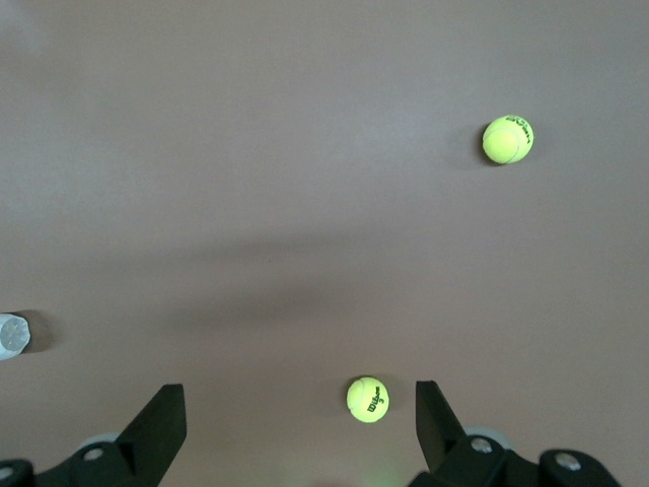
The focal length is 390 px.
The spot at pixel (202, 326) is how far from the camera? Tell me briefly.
66.1 centimetres.

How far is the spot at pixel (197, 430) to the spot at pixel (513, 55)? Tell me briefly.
Approximately 79.9 centimetres.

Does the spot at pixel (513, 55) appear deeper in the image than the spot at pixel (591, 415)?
no

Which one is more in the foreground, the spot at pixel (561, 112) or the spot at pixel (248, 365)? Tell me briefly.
The spot at pixel (561, 112) is closest.

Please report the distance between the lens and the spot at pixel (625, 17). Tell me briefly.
Around 55.2 centimetres.

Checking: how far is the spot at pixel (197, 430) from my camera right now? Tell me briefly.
I'd say 69.5 centimetres.

